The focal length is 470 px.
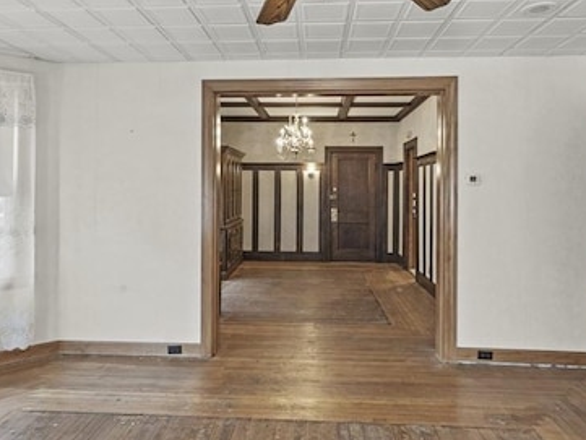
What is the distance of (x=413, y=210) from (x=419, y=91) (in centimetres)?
393

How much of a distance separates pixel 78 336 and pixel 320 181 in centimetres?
552

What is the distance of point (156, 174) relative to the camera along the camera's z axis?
13.7 feet

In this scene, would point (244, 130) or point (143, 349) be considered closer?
point (143, 349)

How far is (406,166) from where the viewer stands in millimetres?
7886

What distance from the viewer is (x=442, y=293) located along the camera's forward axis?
13.4ft

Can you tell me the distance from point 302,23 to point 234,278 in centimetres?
503

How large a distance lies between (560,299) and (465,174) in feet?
4.28

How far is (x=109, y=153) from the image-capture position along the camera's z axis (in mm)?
4188

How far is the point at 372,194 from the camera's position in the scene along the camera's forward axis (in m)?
8.83

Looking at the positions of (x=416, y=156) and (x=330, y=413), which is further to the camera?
(x=416, y=156)

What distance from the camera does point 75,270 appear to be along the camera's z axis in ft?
14.0

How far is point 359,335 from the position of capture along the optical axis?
4729 millimetres

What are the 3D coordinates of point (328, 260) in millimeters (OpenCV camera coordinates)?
(675, 735, 8951)

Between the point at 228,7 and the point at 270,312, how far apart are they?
11.8 feet

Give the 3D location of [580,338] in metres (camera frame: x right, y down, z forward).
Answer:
(2.39, 0.97, 3.98)

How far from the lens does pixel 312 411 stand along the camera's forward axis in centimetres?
318

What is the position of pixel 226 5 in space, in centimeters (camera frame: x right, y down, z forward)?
(-41, -132, 281)

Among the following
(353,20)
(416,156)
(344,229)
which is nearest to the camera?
(353,20)

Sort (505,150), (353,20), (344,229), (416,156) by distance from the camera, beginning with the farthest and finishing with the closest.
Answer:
(344,229), (416,156), (505,150), (353,20)

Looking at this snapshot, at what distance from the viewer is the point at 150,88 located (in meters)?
4.13

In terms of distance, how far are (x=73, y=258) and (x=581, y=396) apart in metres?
4.20

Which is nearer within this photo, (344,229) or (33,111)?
(33,111)
